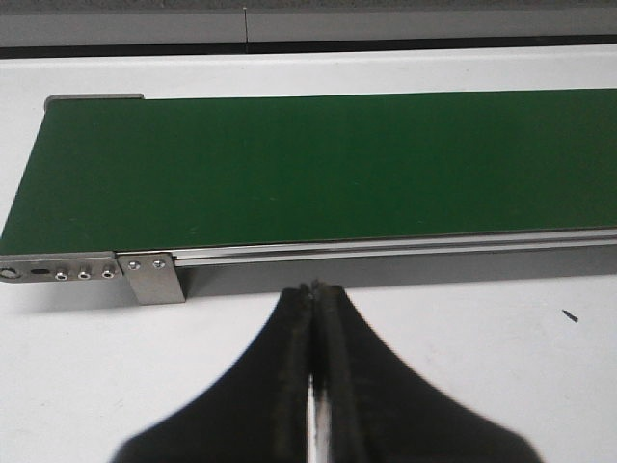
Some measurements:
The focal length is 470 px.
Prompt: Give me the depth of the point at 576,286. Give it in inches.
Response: 15.3 in.

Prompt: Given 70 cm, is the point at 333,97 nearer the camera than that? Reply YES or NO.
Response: YES.

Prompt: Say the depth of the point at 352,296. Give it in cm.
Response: 37.2 cm.

